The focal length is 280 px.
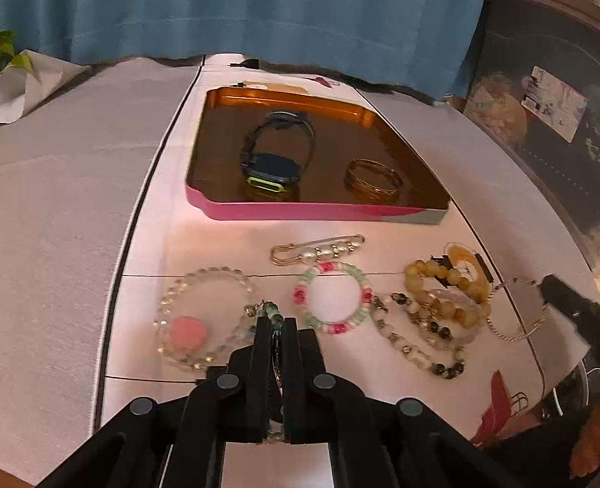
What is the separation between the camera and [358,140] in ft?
1.133

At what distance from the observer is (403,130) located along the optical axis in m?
0.414

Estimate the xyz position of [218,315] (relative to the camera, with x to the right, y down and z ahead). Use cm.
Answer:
(-4.6, 4.1, 15.1)

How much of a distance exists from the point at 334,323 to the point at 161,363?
0.101 meters

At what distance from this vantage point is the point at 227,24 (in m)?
0.451

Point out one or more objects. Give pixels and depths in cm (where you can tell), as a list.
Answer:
- pearl pin [318, 252]: 19.7 cm
- pink stone [197, 321]: 14.6 cm
- cord spool [462, 258]
- dark watch [275, 157]: 24.2 cm
- green bead bracelet [270, 308]
- grey bead strand [416, 343]

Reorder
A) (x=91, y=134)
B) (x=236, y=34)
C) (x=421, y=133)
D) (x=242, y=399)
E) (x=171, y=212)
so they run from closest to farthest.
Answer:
(x=242, y=399) → (x=171, y=212) → (x=91, y=134) → (x=421, y=133) → (x=236, y=34)

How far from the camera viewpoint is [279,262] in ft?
0.606

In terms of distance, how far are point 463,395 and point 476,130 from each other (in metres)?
0.648

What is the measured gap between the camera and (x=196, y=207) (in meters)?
0.204

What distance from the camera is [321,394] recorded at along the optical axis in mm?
71

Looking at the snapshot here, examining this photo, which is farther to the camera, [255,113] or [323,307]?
[255,113]

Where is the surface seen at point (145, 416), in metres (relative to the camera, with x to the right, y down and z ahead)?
(-0.040, 0.046, 0.056)

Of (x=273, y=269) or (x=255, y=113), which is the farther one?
(x=255, y=113)

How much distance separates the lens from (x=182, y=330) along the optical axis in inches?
5.53

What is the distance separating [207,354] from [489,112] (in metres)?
0.795

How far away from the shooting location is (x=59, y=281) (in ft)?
0.446

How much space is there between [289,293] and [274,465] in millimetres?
101
